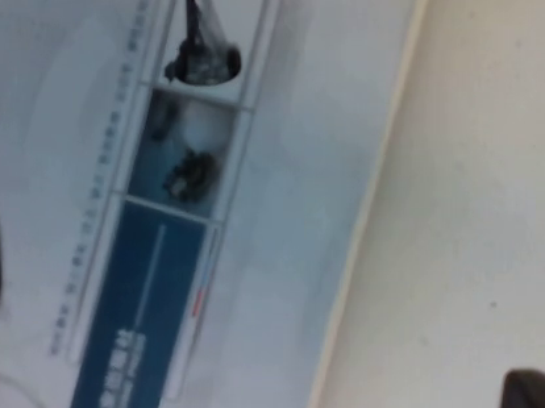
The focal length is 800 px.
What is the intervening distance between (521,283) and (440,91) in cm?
5.0

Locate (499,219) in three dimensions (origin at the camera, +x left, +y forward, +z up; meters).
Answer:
(-0.053, 0.192, -0.004)

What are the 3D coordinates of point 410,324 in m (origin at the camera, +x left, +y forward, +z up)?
(-0.033, 0.195, -0.029)

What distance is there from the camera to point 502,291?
19.1cm

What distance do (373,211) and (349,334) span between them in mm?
31

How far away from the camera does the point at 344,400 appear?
0.651 ft

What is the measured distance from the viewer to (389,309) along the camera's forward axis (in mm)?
197

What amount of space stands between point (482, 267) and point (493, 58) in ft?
0.164

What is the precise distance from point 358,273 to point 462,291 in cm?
2.5

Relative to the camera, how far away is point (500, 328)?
0.190 m

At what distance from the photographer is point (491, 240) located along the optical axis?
0.192 meters

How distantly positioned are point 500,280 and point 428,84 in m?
0.050

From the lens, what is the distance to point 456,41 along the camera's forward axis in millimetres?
196

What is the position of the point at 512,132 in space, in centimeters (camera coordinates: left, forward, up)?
(-5.6, 19.2, 1.7)

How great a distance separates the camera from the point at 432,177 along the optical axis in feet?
0.643

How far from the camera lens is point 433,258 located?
0.639 feet

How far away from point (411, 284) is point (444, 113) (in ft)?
0.139

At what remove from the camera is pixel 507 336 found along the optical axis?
0.623ft
